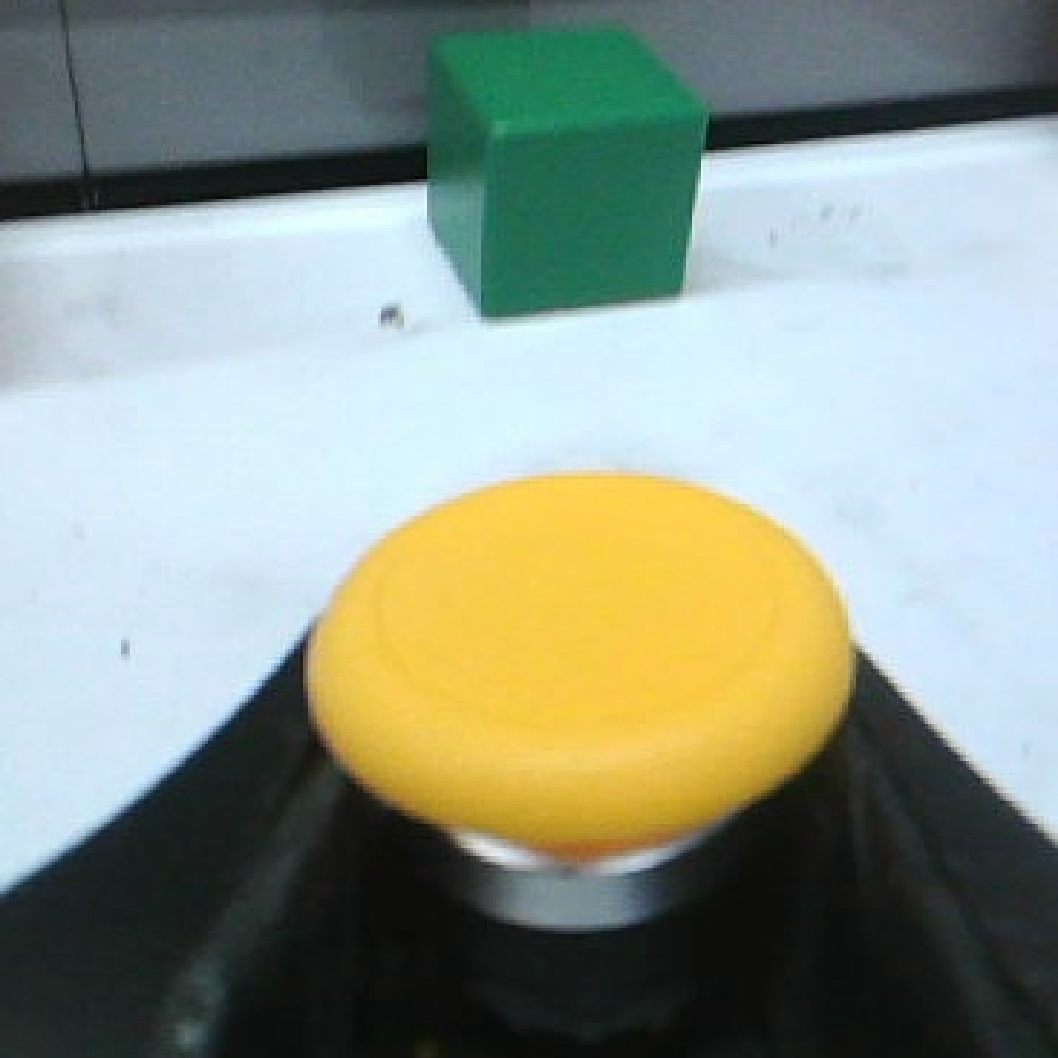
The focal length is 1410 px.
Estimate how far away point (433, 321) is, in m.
0.308
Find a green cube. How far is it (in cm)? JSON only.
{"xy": [563, 136], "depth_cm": 28.8}
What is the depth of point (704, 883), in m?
0.094
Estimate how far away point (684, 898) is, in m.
0.094
